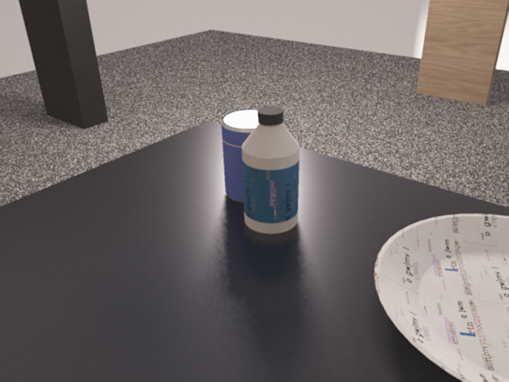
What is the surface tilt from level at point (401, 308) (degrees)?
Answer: about 29°
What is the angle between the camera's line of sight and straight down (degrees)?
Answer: about 61°
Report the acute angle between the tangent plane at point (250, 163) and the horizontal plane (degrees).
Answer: about 90°
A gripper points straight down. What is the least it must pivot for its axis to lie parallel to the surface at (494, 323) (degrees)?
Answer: about 90°
